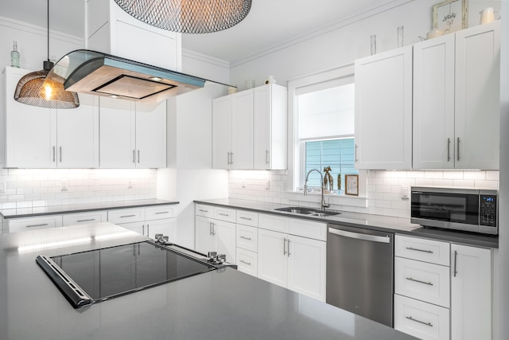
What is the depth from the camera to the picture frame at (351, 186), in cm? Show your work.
Edge pixels: (351, 174), (351, 195)
True span across the view ≈ 22.8 cm
Apparent span = 195 - 174 = 21 px
Focal length ≈ 320 px
Distance = focal length × true span / apparent span = 320 × 22.8 / 21 = 347.4 cm
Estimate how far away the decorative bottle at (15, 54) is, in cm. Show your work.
Edge pixels: (15, 40), (15, 67)
True span across the view ≈ 28.1 cm
Apparent span = 67 - 40 = 27 px
Distance = focal length × true span / apparent span = 320 × 28.1 / 27 = 333.0 cm
